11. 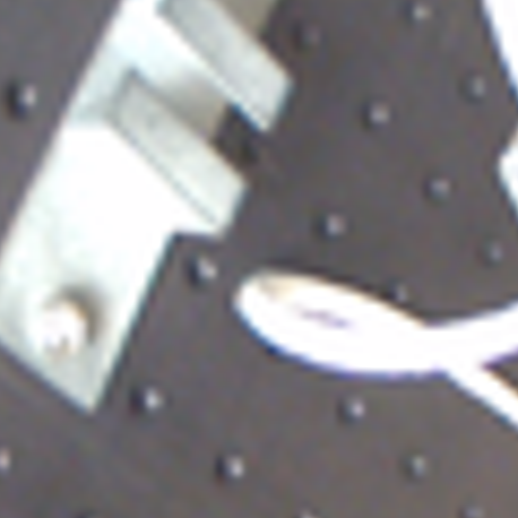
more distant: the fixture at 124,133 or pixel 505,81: Pixel 505,81
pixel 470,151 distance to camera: 24 cm
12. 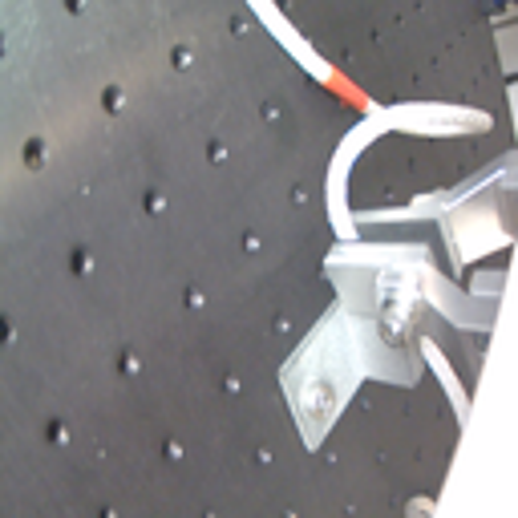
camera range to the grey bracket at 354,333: 16 cm
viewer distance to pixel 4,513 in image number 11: 18 cm
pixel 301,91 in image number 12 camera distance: 15 cm
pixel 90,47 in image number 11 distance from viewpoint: 19 cm
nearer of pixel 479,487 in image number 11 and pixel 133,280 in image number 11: Pixel 133,280 in image number 11
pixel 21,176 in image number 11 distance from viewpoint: 18 cm
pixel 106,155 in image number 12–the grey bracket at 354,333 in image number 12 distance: 10 cm
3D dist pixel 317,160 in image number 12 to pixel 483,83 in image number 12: 17 cm
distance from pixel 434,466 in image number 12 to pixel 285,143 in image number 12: 16 cm
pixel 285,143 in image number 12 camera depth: 15 cm
